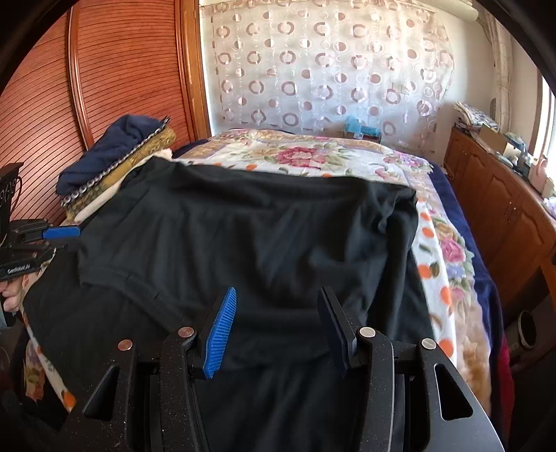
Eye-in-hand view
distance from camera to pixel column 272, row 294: 16.8 centimeters
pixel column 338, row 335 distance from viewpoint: 7.6 centimeters
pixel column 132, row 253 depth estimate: 21.3 centimeters
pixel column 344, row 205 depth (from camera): 22.2 centimeters
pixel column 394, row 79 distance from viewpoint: 125.6 centimeters
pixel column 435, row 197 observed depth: 77.0 centimeters
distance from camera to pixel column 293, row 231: 21.6 centimeters
